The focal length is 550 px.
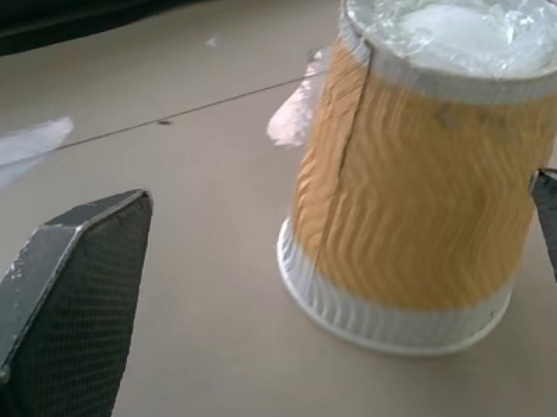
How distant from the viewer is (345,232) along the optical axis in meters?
0.145

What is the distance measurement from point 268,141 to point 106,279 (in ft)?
0.472

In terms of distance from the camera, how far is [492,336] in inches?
6.11

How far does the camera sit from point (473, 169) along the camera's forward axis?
0.123 metres

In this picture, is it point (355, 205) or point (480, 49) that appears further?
point (355, 205)

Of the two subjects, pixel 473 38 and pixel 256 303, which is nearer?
pixel 473 38

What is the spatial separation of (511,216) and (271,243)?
0.241 ft

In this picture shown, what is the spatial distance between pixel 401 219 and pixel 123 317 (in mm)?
72

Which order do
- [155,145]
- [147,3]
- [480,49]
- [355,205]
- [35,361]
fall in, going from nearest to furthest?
[35,361]
[480,49]
[355,205]
[155,145]
[147,3]

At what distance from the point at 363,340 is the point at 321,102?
0.218 ft

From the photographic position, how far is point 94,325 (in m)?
0.076

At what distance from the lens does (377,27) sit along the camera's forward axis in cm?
11.8

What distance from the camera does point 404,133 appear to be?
0.400 ft

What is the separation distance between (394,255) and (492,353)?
0.041m

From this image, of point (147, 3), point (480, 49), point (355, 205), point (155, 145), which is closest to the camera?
point (480, 49)

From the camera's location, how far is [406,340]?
153 millimetres

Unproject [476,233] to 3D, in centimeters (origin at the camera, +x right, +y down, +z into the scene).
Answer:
(4.9, 0.6, 13.5)

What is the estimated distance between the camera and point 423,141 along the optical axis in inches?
4.78

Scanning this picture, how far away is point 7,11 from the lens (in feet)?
0.854

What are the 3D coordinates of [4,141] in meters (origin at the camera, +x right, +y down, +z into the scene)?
(-0.106, -0.026, 0.215)

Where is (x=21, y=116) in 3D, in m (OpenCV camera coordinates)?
(-0.106, -0.038, 0.228)

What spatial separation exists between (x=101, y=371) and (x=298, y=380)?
7.7 cm
